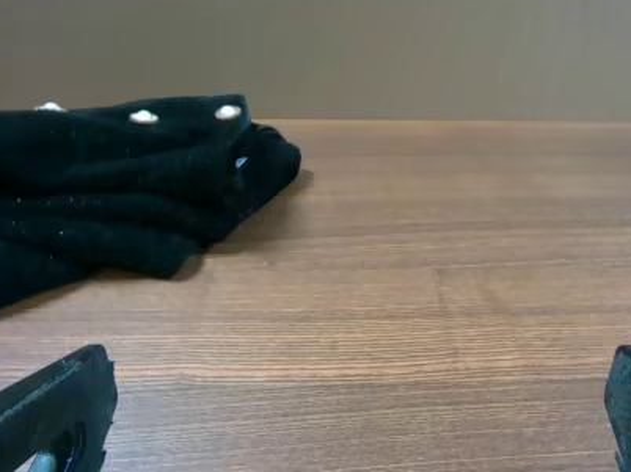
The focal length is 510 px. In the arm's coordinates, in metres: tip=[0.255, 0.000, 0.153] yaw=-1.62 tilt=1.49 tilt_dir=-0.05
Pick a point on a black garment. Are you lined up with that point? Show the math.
Black garment: at (21, 198)
Going straight down, the gripper lands: below the picture
Gap right in the picture ≈ -0.228 m
Gap up in the picture ≈ 0.226 m
Picture right, in the arm's axes = (cos(yaw), sin(yaw)) = (cos(-1.62), sin(-1.62)) = (-0.049, -0.999)
Picture up, in the arm's axes = (-sin(yaw), cos(yaw)) = (0.999, -0.049)
Move = gap right × picture right + gap up × picture up = -0.228 × (-0.049, -0.999) + 0.226 × (0.999, -0.049) = (0.237, 0.217) m
New position = tip + move = (0.255, 0.000) + (0.237, 0.217) = (0.492, 0.217) m
Length of the move = √(0.237² + 0.217²) = 0.321 m
Lined up (within 0.02 m)? 0.321 ≥ 0.02, so no
